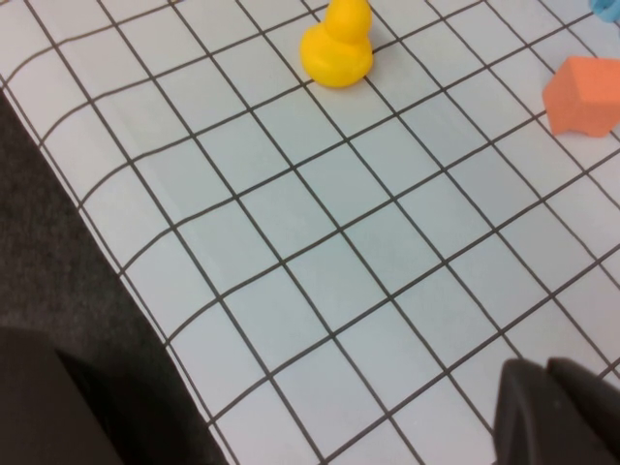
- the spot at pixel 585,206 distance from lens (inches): 14.2
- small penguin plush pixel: Small penguin plush not visible
